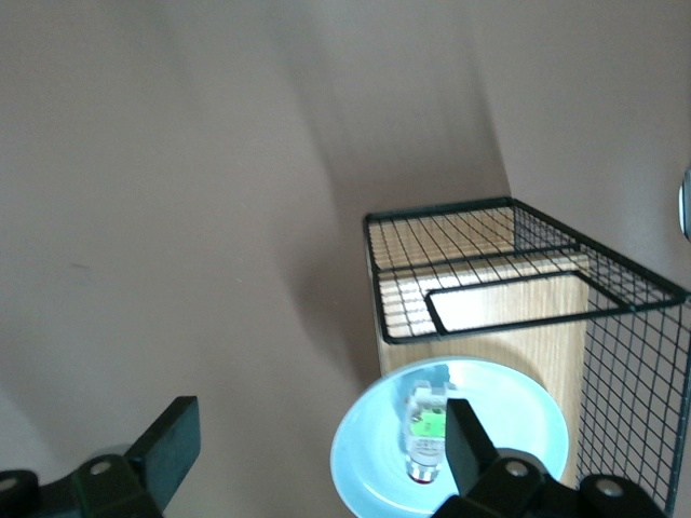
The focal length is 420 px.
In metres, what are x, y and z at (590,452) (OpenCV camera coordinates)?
(0.322, 0.253, 0.553)

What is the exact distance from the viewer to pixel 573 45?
387 mm

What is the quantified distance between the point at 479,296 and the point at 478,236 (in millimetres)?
109

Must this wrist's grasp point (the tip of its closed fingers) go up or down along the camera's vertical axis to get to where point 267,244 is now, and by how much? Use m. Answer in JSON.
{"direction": "up", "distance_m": 0.083}

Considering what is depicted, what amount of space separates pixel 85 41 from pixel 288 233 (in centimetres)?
25.7

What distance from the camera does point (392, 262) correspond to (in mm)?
317

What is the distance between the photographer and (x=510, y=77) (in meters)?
0.395

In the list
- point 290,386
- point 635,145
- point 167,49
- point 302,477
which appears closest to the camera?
point 167,49

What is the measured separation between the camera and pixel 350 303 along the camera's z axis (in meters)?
0.475

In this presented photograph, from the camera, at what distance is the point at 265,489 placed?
22.50 inches

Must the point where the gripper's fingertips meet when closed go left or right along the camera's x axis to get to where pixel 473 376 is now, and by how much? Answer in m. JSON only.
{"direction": "right", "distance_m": 0.105}

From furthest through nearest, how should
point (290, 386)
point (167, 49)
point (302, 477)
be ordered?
1. point (302, 477)
2. point (290, 386)
3. point (167, 49)

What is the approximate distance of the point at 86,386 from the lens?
1.683ft

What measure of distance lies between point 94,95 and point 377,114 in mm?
273

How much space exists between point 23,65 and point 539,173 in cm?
51.0

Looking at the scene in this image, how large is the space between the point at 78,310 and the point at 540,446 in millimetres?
496

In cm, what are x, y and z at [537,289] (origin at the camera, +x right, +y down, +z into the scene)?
(13.6, 1.9, 30.1)

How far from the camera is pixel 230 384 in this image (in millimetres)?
512

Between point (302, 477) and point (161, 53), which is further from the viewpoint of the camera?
point (302, 477)

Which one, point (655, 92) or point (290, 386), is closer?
point (655, 92)

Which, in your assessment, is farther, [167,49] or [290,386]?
[290,386]

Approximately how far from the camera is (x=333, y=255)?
1.495 ft

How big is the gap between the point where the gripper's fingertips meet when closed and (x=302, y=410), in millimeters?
385

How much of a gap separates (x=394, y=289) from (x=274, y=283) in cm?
21.0

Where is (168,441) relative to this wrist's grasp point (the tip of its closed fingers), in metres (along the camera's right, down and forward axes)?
(-0.044, -0.008, -0.038)

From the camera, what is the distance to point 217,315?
480mm

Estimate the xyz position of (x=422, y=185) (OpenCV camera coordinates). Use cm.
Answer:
(7.6, -8.1, 43.0)
